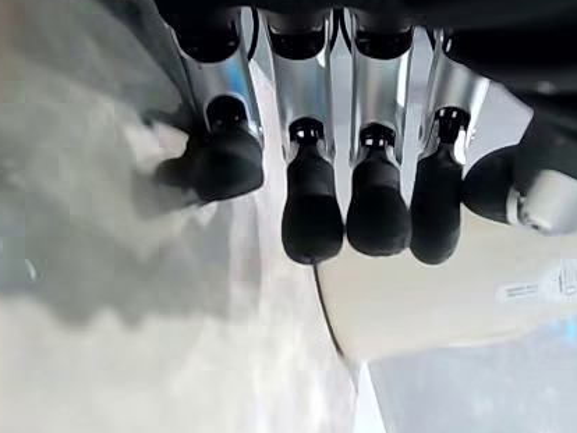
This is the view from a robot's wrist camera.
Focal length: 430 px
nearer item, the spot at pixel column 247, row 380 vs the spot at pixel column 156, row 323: the spot at pixel column 156, row 323
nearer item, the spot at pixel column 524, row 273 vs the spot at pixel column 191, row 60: the spot at pixel column 191, row 60
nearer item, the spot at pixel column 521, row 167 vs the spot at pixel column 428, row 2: the spot at pixel column 428, row 2
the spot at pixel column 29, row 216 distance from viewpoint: 7 cm
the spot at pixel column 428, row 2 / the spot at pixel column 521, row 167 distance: 5 cm
